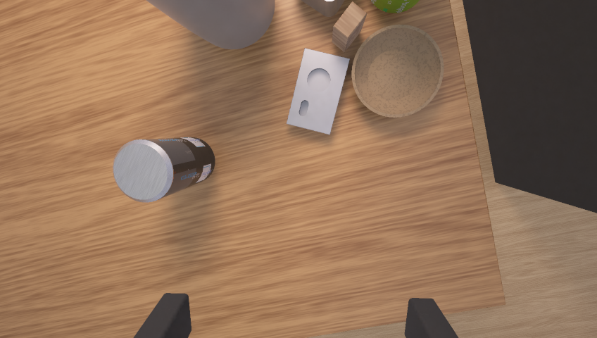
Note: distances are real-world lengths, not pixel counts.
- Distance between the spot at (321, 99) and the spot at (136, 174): 23.0 cm
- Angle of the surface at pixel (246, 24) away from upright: 2 deg
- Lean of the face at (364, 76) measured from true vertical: 52 deg
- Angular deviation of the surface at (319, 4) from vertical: 0 deg
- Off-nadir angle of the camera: 9 deg
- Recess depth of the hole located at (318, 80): 0.6 cm
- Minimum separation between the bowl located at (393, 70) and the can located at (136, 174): 20.8 cm
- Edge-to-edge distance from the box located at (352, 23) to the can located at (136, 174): 21.7 cm
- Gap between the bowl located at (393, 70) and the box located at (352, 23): 1.4 cm
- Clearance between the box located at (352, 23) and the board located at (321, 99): 1.0 cm
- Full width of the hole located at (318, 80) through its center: 2.9 cm
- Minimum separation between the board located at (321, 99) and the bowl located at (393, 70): 0.8 cm
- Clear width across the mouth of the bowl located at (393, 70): 10.1 cm
